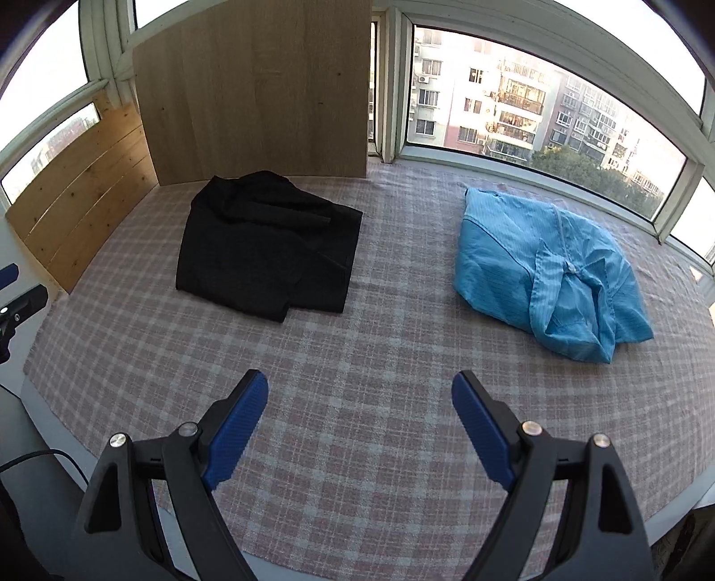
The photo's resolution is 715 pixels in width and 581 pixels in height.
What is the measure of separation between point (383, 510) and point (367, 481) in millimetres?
34

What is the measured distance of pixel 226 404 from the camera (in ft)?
0.28

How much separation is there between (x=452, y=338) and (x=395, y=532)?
216mm

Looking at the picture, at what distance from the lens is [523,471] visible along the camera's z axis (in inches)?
2.10

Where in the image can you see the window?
(536, 103)

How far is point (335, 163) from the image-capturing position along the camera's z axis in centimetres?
47.5

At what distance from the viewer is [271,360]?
0.939 feet

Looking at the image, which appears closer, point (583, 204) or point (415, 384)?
point (415, 384)

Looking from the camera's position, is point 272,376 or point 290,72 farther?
point 290,72

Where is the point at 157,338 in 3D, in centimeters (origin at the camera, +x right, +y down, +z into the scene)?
(-27.2, 5.4, 29.8)

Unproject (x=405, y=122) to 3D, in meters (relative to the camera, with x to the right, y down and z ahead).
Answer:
(0.099, -0.369, 0.488)

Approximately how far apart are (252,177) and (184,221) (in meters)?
0.16

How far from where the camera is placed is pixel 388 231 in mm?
400

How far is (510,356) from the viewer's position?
11.11 inches

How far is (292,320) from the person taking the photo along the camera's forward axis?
1.036ft

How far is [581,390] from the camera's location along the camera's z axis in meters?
0.25

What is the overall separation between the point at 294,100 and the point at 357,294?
36.4cm

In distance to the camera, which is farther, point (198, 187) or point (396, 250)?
point (198, 187)

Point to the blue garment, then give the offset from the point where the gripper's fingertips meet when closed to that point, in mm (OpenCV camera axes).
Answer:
(545, 268), offset (257, -78, 186)
